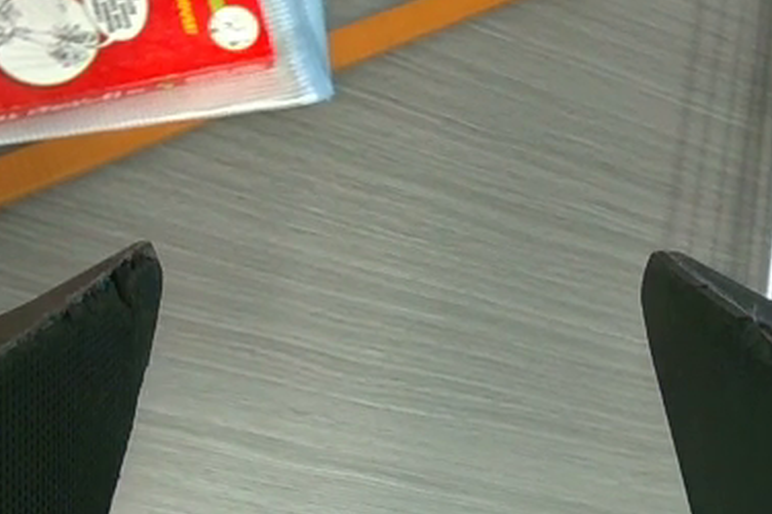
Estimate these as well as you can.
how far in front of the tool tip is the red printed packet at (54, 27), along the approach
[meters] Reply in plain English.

The gripper's remaining advance to be level with the red printed packet at (54, 27) is 0.205 meters.

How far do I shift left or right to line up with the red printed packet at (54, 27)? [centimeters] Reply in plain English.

The left/right displacement of the red printed packet at (54, 27) relative to the tool tip is 16.7 centimeters left.

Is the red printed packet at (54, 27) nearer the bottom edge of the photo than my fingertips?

No.

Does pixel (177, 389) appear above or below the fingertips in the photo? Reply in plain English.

Pixel (177, 389) appears below the fingertips in the photo.

